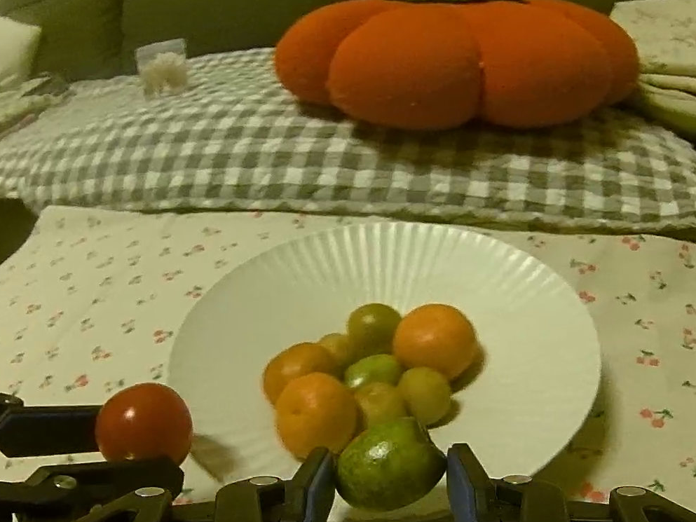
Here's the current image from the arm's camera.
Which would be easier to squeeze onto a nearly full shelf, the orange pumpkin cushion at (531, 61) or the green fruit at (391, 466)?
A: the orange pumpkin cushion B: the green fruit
B
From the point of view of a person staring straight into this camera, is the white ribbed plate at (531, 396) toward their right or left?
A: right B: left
B
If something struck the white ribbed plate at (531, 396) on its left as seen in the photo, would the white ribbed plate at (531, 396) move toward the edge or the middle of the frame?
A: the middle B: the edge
B
